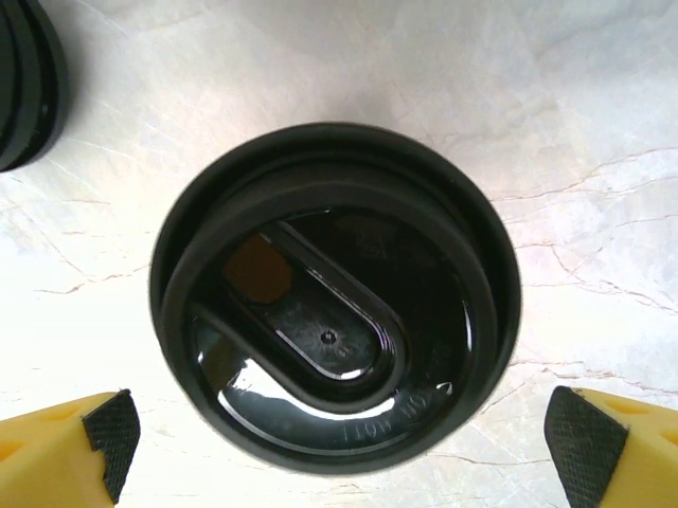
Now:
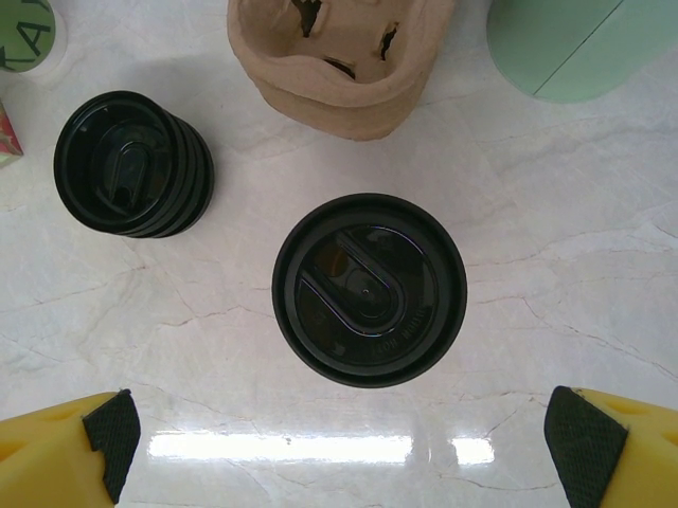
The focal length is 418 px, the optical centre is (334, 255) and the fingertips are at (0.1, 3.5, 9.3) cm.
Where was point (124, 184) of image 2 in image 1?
out of view
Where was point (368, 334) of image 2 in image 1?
[338, 415]
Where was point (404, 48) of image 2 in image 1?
out of view
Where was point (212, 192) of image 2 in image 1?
[71, 89]
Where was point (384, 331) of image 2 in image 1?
[368, 408]
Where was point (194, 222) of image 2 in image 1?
[52, 142]
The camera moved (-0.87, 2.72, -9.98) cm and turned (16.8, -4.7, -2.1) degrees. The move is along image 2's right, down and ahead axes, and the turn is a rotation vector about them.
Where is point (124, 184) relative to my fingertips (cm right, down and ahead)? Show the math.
Same point in image 1: out of view, so can't triangulate
Depth by eye ~ 27.6 cm
Right of the camera = (x - centre x) * depth / focal length = (124 - 334) * 27.6 / 418 = -13.9 cm
Down from the camera = (y - centre y) * depth / focal length = (184 - 255) * 27.6 / 418 = -4.7 cm
Offset = (right, down, depth) - fingertips = (-13.9, -4.7, 27.6) - (0.1, 3.5, 9.3) = (-14.0, -8.2, 18.3) cm
Between the fingers? no
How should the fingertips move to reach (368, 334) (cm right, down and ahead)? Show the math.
Same point in image 1: (338, 415)
Lens distortion: small
Without the rotation = (338, 415) rotated by (-16.8, 4.7, 2.1) degrees = (367, 580)
Shift in y = 580 - 334 = 246 px
Pixels from centre = 580 - 255 = 325 px
Depth = (focal length * move down - pixels from centre * move ahead) / shift = (418 * 2.72 - 325 * (-9.98)) / 246 = (1136.96 - (-3243.5)) / 246 = 4380.46 / 246 = 17.8 cm
Right of the camera = (x - centre x) * depth / focal length = (368 - 334) * 17.8 / 418 = 1.4 cm
Down from the camera = (y - centre y) * depth / focal length = (334 - 255) * 17.8 / 418 = 3.4 cm
Offset = (right, down, depth) - fingertips = (1.4, 3.4, 17.8) - (0.1, 3.5, 9.3) = (1.3, -0.1, 8.5) cm
Between the fingers? no
